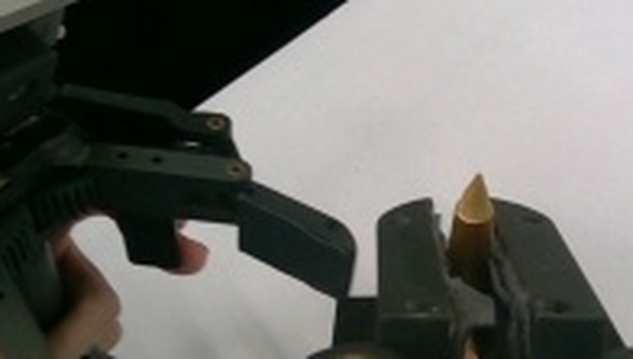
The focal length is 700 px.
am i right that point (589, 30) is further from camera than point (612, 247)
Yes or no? Yes
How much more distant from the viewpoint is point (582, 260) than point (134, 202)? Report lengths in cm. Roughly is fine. Approx. 6 cm
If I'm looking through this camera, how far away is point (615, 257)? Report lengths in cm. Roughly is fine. Approx. 27 cm
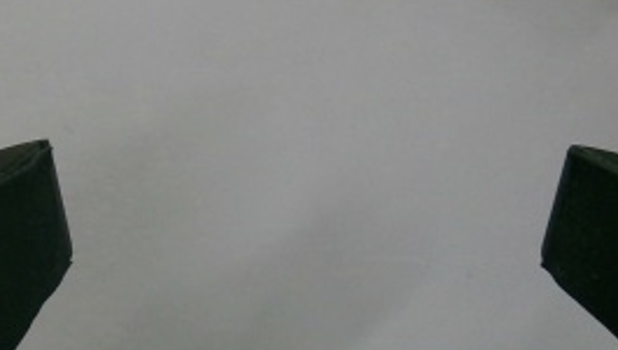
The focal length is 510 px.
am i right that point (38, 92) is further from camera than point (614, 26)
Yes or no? No
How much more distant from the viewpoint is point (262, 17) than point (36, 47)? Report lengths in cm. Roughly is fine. Approx. 3 cm
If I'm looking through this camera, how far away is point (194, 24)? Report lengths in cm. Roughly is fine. Approx. 23 cm
